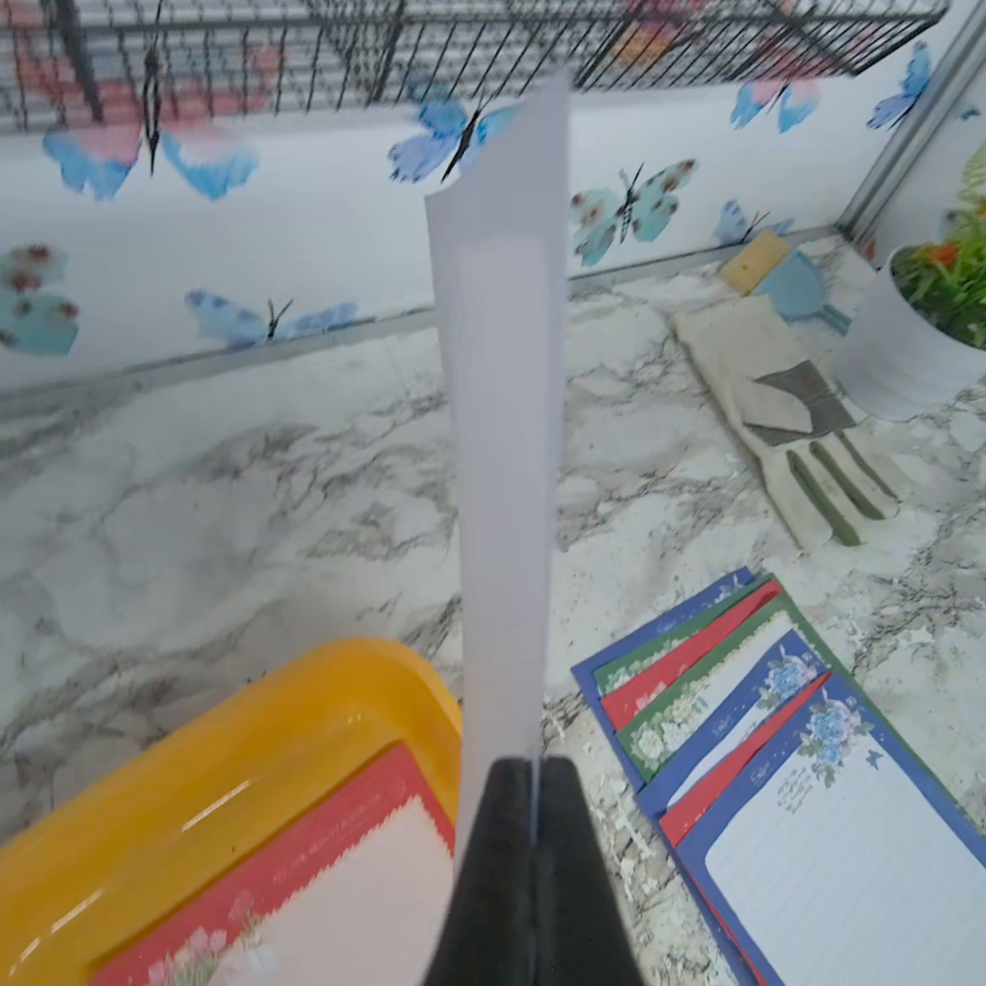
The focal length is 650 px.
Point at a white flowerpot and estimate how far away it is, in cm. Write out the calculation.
Position in the image: (902, 368)
Edge pixels: (867, 411), (934, 326)
Apparent size = sqrt((934 - 867)^2 + (411 - 326)^2) = 108 px
Physical size ≈ 10.2 cm
Distance = focal length * physical size / apparent size = 650 * 10.2 / 108 = 61.4 cm
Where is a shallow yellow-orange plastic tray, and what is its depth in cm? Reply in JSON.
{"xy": [118, 858], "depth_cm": 32.6}
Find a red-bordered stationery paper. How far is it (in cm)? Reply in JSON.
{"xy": [630, 700], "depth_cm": 43.5}
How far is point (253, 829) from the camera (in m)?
0.348
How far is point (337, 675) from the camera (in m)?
0.353
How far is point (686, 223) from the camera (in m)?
0.711
